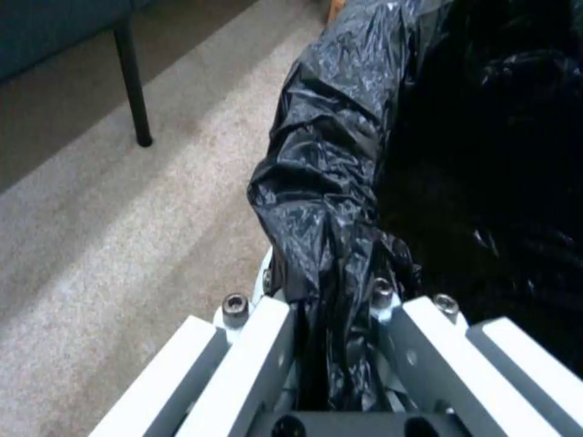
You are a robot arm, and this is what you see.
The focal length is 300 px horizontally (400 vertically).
pixel x=170, y=389 compared to the dark furniture leg at x=134, y=85, nearer ... Pixel x=170, y=389
pixel x=17, y=146 vs pixel x=34, y=418 nearer camera ... Pixel x=34, y=418
the dark furniture leg at x=134, y=85 / pixel x=249, y=215 distance ... 252 millimetres
z offset pixel x=133, y=200 from pixel x=366, y=72 ... 360 millimetres
pixel x=249, y=215 depth ... 521 millimetres
